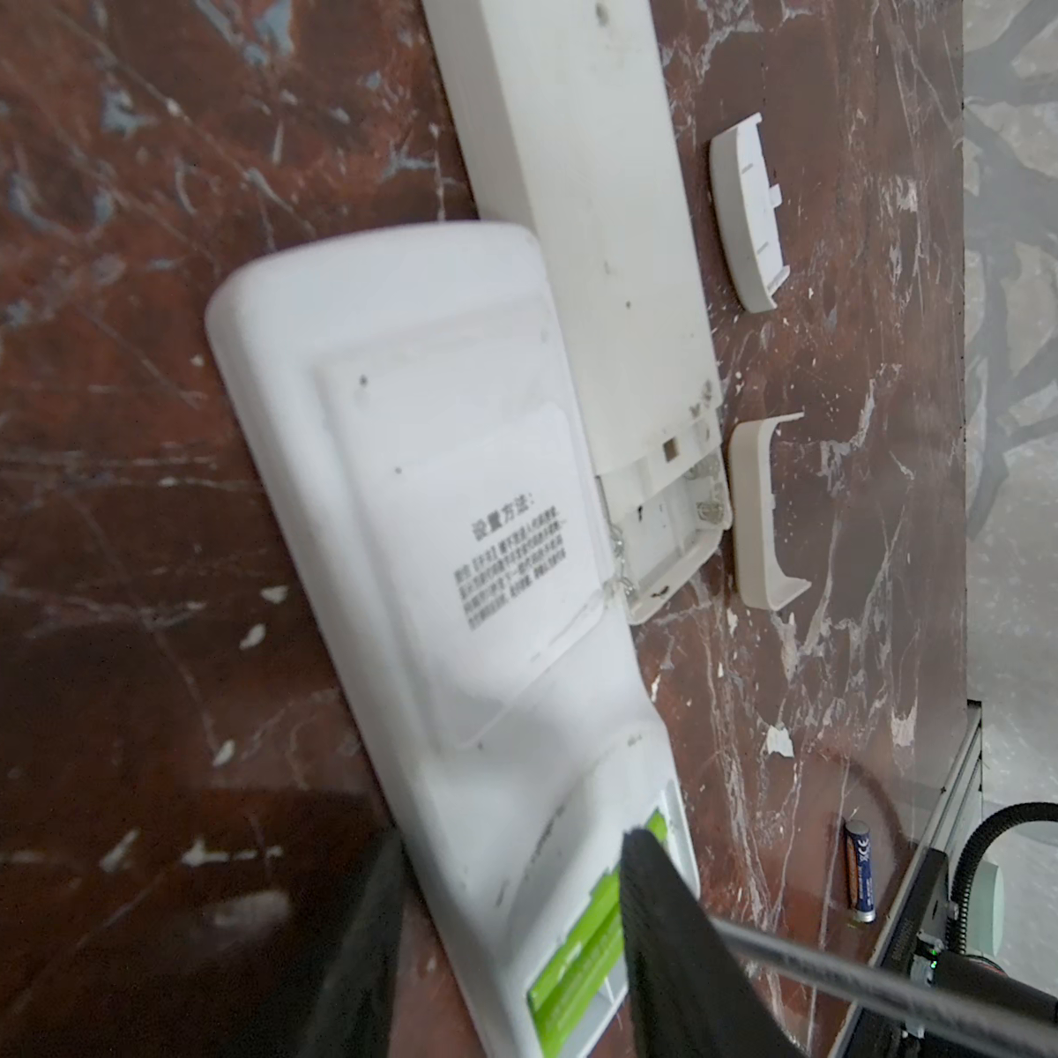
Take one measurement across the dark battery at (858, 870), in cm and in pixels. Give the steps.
Real size ≈ 4.5 cm
Edge pixels: (855, 819), (863, 922)
Size in pixels = √((863 − 855)² + (922 − 819)²) = 103 px
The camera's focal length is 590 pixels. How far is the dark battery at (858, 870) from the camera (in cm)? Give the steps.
Distance from the camera = focal length × real size ÷ size in pixels = 590 × 4.5 ÷ 103 = 25.8 cm
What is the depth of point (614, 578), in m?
0.117
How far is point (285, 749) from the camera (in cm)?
8.6
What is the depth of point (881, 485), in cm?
30.8
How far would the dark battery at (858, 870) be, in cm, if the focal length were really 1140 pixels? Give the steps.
Distance from the camera = focal length × real size ÷ size in pixels = 1140 × 4.5 ÷ 103 = 49.8 cm
